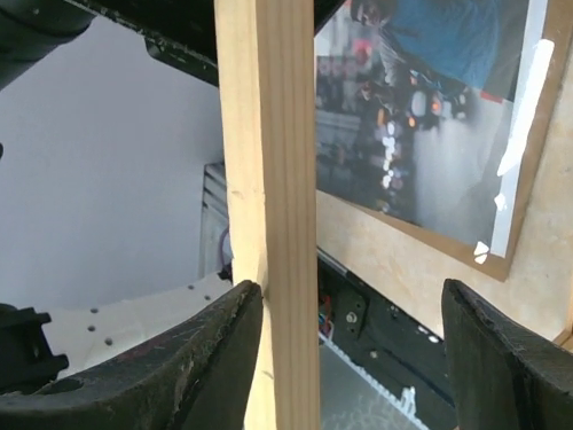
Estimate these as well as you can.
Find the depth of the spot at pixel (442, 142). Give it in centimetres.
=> 47.4
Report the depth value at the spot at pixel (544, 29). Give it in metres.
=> 0.373
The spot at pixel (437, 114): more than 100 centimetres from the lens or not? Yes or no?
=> no
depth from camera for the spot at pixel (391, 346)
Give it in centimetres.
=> 59.1
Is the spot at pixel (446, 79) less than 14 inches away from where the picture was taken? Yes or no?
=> no
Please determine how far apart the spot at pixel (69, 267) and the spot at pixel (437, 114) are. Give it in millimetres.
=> 620
